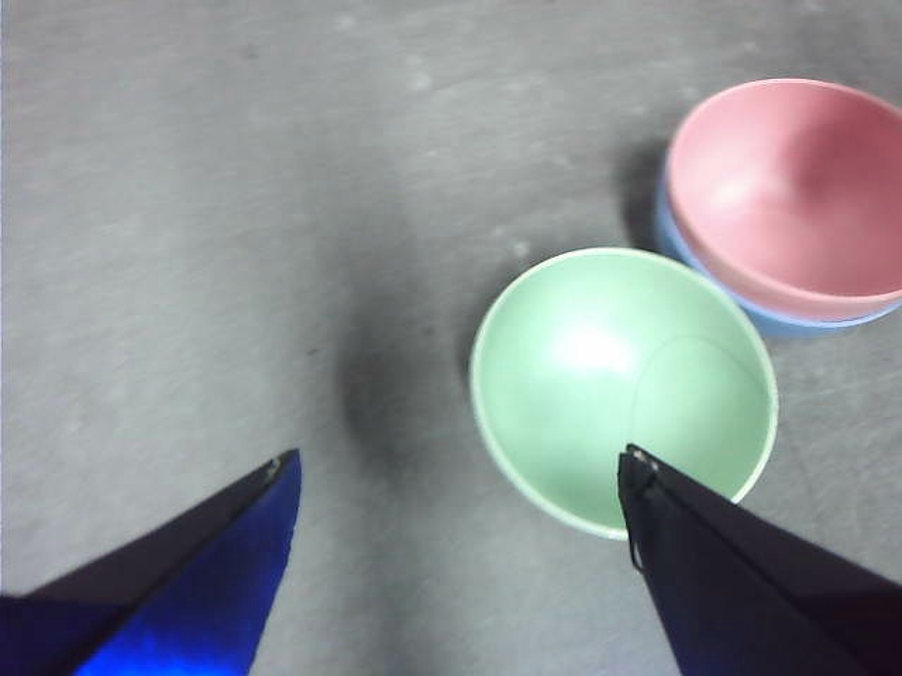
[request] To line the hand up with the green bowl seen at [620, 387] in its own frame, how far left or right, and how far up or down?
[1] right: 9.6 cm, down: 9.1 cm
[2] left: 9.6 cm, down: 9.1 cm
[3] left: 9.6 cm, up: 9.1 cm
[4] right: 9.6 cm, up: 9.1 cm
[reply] 1
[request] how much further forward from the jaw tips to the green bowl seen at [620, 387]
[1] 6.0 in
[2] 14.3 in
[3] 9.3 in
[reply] 3
